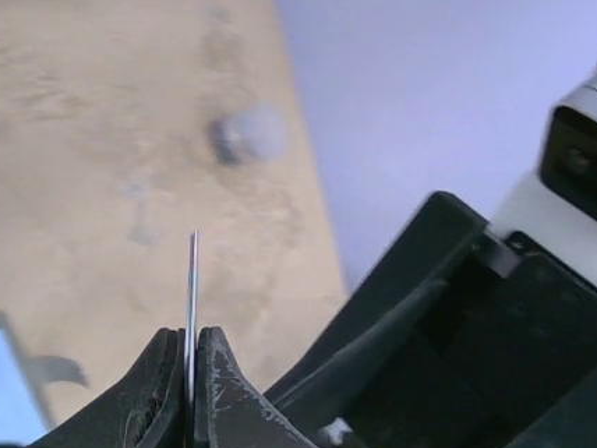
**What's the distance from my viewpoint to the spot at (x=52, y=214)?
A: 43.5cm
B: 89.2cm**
A

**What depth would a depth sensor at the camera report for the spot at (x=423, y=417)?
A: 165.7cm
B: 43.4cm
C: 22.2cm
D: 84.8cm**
C

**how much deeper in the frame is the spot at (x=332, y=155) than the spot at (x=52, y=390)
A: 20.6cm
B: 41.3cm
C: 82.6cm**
B

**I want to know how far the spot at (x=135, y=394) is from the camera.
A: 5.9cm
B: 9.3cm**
B

